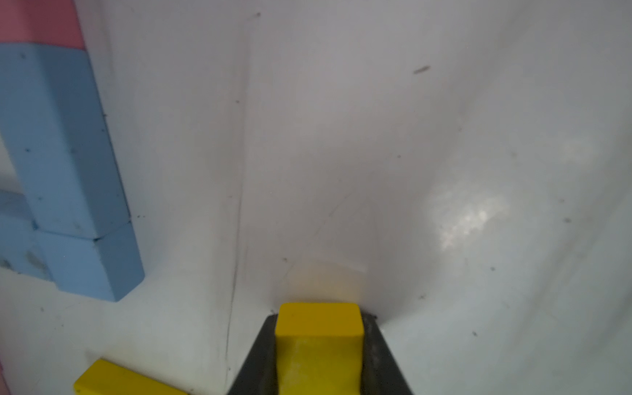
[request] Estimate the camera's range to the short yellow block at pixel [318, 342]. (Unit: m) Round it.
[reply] Approximately 0.08 m
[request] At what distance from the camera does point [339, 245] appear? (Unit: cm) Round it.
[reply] Approximately 9 cm
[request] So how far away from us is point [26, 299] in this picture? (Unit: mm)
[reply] Approximately 141 mm
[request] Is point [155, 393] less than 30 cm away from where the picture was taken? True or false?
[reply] True
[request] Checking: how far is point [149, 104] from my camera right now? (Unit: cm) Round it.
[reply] Approximately 8 cm
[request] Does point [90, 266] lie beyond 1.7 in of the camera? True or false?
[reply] True
